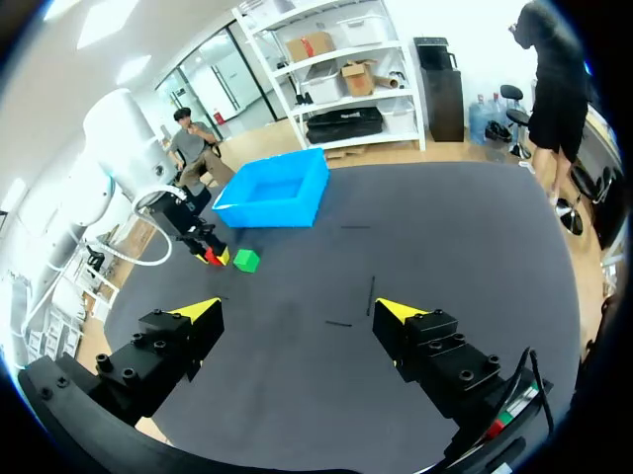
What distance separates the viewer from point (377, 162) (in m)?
1.62

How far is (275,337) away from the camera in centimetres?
26.8

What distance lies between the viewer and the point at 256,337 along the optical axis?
278 millimetres

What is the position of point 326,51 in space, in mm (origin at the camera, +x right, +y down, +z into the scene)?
(169, -1379, 1176)

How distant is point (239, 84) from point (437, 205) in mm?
4038

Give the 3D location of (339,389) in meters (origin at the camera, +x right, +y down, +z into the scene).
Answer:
(0.041, 0.189, 0.192)

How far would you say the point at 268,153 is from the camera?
249.5 cm

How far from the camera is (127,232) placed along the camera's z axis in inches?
94.84

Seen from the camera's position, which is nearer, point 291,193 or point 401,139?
point 291,193

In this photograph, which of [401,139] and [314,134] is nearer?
[401,139]

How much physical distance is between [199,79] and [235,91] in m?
0.89

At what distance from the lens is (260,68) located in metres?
2.74

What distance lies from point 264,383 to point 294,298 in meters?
0.14

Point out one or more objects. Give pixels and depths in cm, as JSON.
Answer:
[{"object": "green cube", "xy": [245, 261], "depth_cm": 35.2}, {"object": "box", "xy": [272, 202], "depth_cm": 35.6}]

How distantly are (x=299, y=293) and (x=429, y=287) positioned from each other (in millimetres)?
187

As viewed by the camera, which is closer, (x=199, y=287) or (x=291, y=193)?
(x=199, y=287)

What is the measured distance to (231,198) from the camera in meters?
0.48

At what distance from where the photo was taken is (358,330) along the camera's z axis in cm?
23.6
